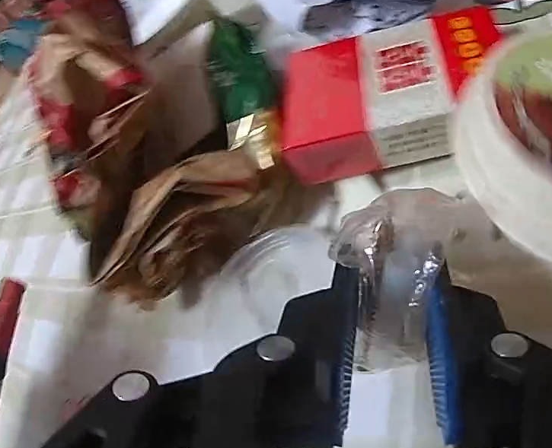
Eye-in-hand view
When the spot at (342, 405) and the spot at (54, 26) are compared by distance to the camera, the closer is the spot at (342, 405).
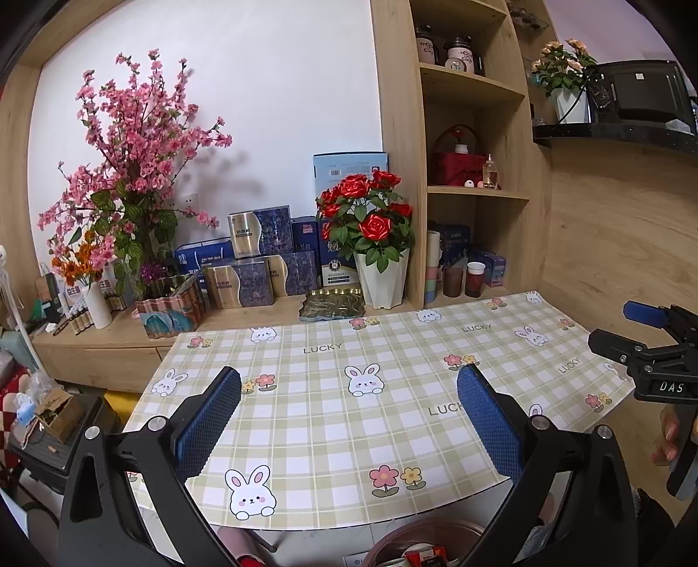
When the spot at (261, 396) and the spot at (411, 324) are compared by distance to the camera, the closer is the spot at (261, 396).
